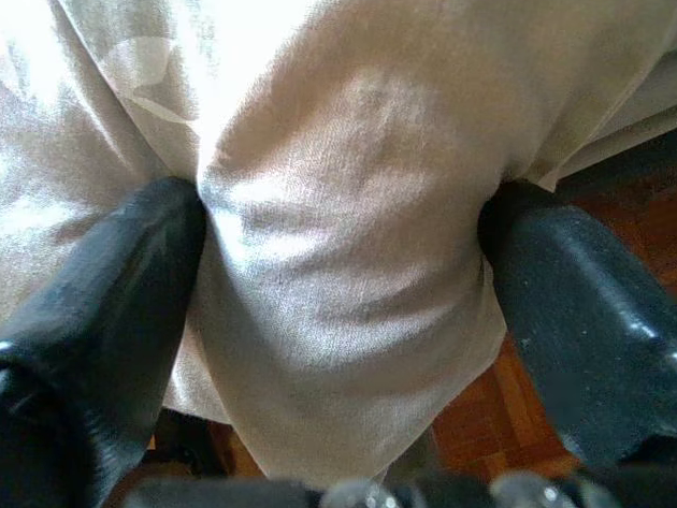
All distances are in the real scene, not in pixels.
Question: Give me the direct distance from pixel [310, 226] to pixel [23, 122].
Answer: 2.4 inches

Question: In this image, is pixel [23, 122] over 2 inches away from the camera?
Answer: Yep

Question: depth from camera for pixel [337, 409]
Answer: 3.6 inches

Question: How far is pixel [43, 196] from me, looking through this camera?
Answer: 3.5 inches

Question: Estimate how far from the lens pixel [523, 146] is.
Answer: 3.1 inches

